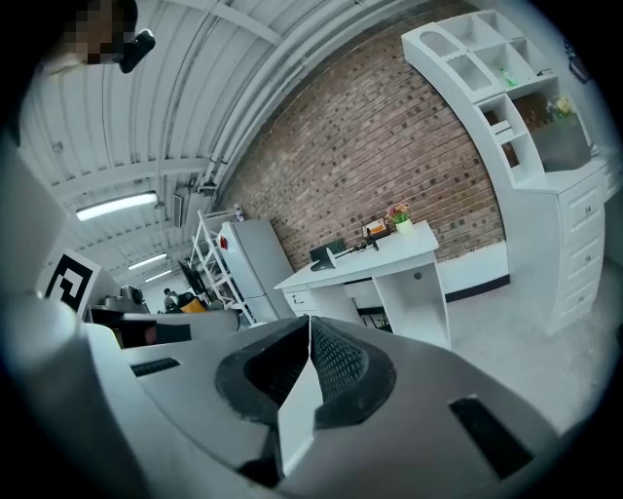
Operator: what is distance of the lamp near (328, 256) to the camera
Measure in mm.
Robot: 879
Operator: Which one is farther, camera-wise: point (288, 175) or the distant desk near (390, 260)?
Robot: point (288, 175)
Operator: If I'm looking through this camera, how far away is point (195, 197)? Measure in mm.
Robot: 2067
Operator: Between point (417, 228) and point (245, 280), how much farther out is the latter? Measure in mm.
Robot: 666
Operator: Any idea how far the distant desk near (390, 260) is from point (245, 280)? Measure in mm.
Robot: 1405
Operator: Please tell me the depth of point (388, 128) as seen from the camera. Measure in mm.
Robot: 848
